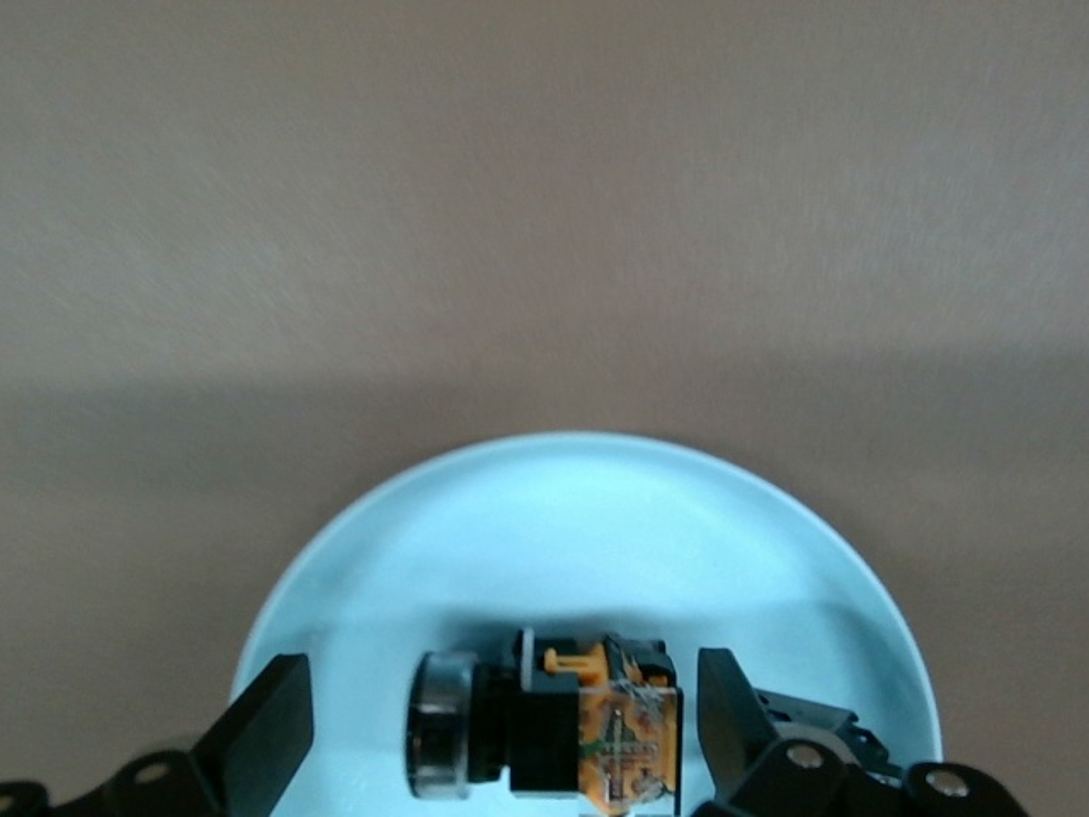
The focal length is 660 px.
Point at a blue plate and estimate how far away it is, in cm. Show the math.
Location: (584, 535)
Opposite edges: (239, 670), (873, 576)
Span in pixels = sqrt((873 - 239)**2 + (670 - 576)**2) = 641 px
True span ~ 16.2 cm
Distance = focal length * true span / span in pixels = 660 * 16.2 / 641 = 16.7 cm
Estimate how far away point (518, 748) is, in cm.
15.4
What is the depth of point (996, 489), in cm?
17.5
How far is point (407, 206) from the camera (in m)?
0.174
